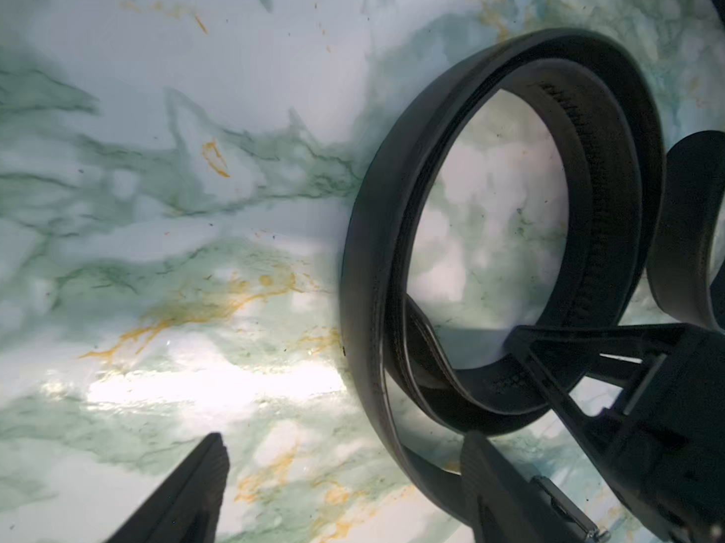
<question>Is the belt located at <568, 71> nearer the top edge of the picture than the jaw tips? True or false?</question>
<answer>true</answer>
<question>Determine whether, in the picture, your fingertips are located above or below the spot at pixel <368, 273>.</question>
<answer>below</answer>
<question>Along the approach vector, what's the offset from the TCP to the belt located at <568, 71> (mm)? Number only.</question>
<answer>94</answer>
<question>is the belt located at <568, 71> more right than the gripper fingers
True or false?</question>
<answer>true</answer>
